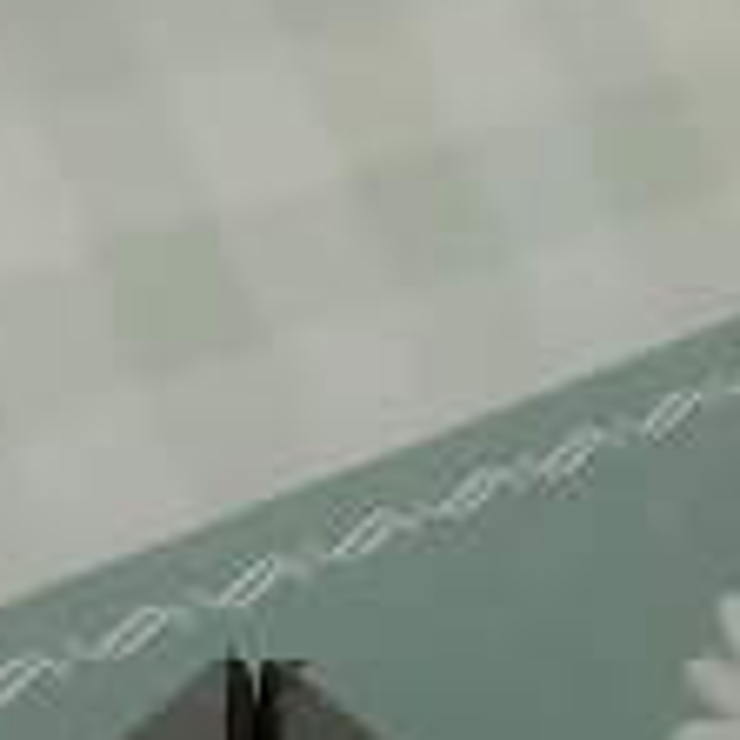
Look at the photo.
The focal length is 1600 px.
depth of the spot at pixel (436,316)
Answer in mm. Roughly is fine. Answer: 456 mm
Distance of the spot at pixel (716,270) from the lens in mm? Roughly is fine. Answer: 500 mm
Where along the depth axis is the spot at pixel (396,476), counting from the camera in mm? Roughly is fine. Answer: 439 mm
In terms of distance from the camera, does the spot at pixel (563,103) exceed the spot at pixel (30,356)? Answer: Yes
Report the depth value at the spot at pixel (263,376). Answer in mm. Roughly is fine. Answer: 430 mm
